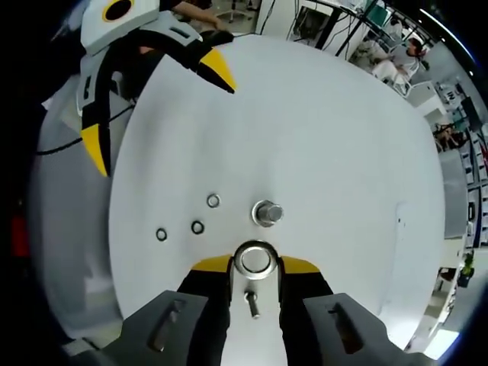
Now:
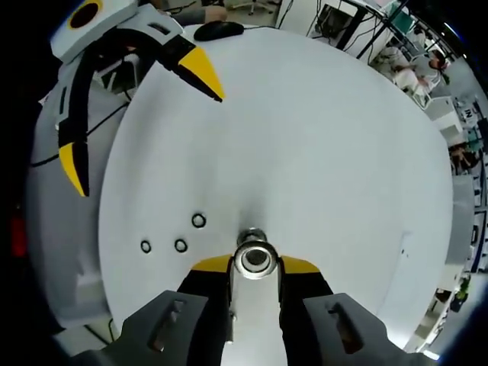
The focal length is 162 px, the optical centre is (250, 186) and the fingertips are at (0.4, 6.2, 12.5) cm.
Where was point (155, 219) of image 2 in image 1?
[171, 206]
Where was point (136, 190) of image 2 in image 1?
[150, 182]
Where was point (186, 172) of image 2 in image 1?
[198, 160]
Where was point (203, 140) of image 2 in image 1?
[212, 133]
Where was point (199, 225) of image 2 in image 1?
[214, 205]
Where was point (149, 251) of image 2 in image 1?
[165, 238]
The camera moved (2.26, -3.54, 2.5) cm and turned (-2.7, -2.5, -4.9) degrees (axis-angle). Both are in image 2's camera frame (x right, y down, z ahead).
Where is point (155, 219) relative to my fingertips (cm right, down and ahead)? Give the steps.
Same point in image 1: (171, 206)
Lens distortion: too large to triangulate
Depth by eye ≈ 18.4 cm
Right of the camera ≈ -12.4 cm
Down from the camera ≈ 4.4 cm
Offset = (right, down, depth) - fingertips = (-12.4, 4.4, 18.4) - (0.4, 6.2, 12.5) = (-12.8, -1.8, 5.9) cm
Would closing now pinch that exact spot? no
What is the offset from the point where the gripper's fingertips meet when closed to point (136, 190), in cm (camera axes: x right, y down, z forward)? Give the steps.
Same point in image 1: (150, 182)
Lens distortion: too large to triangulate
Depth by eye ≈ 18.7 cm
Right of the camera ≈ -15.9 cm
Down from the camera ≈ 0.5 cm
Offset = (right, down, depth) - fingertips = (-15.9, 0.5, 18.7) - (0.4, 6.2, 12.5) = (-16.3, -5.7, 6.2) cm
Would closing now pinch that exact spot? no
